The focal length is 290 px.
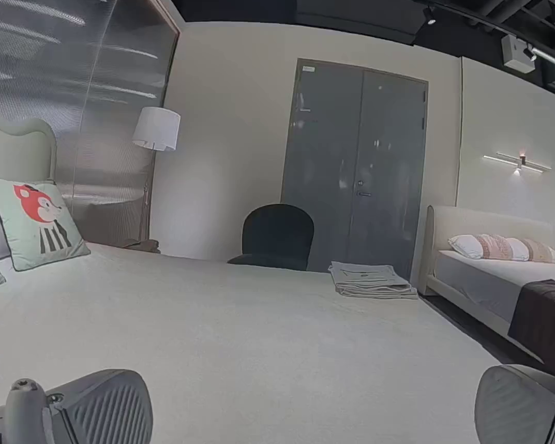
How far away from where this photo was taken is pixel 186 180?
283.8 centimetres

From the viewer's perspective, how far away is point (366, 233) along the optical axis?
9.355 ft

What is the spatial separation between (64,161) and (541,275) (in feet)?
10.838

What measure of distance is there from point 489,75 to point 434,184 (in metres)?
1.618

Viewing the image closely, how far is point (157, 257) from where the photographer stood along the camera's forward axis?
1.296m

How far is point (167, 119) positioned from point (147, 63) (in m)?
0.831

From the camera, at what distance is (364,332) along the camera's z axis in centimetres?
68.7

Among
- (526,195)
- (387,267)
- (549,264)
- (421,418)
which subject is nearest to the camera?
(421,418)

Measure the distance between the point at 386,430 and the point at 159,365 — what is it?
1.300 ft

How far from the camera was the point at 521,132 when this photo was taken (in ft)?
8.575

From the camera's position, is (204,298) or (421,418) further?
(204,298)

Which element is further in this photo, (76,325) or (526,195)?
(526,195)

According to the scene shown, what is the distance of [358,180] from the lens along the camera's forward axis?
110.76 inches

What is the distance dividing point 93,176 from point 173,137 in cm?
69.8

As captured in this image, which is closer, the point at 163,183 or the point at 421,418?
the point at 421,418

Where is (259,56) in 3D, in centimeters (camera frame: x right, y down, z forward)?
(-22.6, -171.8, 276.1)

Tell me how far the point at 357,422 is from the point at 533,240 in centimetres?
330.8

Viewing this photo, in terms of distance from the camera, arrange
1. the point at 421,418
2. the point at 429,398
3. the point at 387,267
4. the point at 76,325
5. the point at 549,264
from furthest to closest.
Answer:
the point at 549,264, the point at 387,267, the point at 76,325, the point at 429,398, the point at 421,418

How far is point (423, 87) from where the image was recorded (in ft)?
8.844

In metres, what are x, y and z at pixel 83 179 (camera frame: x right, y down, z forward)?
(-1.400, -0.300, 1.826)

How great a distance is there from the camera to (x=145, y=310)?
70.6cm

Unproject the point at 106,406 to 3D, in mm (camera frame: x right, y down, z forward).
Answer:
(-59, 59, 75)

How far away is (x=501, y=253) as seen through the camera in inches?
84.52
